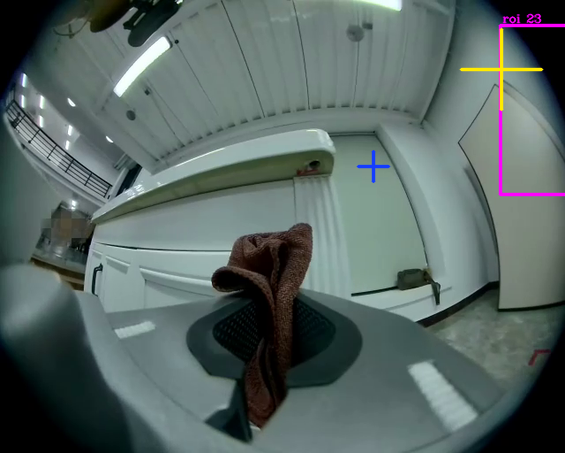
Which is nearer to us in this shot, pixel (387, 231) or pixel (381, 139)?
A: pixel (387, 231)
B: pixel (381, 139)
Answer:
A
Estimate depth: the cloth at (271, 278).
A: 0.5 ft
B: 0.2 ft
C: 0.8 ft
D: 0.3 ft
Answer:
D
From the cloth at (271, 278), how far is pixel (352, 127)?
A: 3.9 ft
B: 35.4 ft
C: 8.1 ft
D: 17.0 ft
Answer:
C
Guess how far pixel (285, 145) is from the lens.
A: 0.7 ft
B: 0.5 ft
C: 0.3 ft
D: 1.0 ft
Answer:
B
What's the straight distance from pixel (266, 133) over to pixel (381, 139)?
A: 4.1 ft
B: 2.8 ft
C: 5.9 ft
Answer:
C
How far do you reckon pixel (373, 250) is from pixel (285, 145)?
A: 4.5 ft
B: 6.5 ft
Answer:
A
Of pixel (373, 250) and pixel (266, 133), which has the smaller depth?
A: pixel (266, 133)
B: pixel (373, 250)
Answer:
B
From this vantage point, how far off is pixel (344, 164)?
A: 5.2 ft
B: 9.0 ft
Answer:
A
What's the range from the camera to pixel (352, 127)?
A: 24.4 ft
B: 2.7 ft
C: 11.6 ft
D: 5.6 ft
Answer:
D
